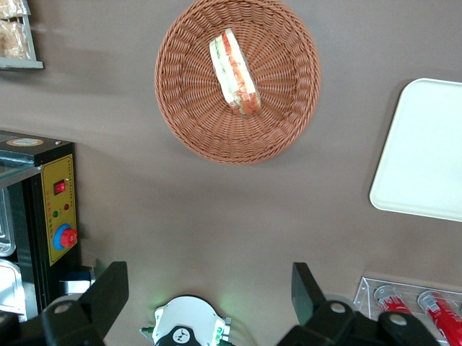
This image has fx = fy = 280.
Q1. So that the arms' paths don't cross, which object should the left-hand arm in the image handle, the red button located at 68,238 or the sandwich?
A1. the red button

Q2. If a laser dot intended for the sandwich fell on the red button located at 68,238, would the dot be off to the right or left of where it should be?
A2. left

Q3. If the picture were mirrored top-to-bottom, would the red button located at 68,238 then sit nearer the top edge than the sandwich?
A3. yes

